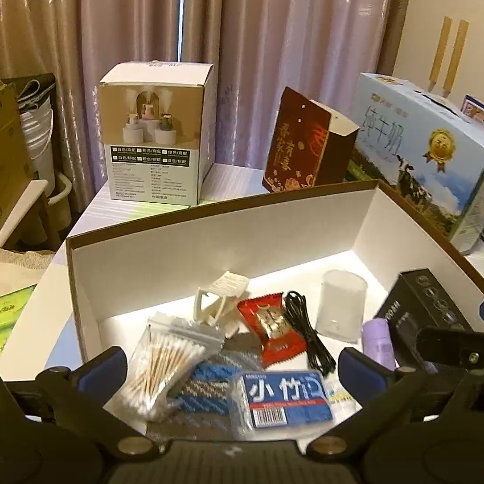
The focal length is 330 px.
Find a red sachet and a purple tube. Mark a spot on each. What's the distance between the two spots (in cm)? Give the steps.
Red sachet: pixel (262, 313), depth ≈ 32.2 cm
Purple tube: pixel (376, 341), depth ≈ 31.1 cm
Difference across the image ≈ 12.1 cm
Depth difference = 32.2 - 31.1 = 1.1 cm
Straight-line distance = √(difference across the image² + depth difference²) = √(12.1² + 1.1²) = 12.1 cm
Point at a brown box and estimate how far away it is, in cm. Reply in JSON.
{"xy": [314, 138], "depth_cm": 39.1}
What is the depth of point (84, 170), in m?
1.40
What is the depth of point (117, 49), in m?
1.08
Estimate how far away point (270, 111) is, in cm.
124.0
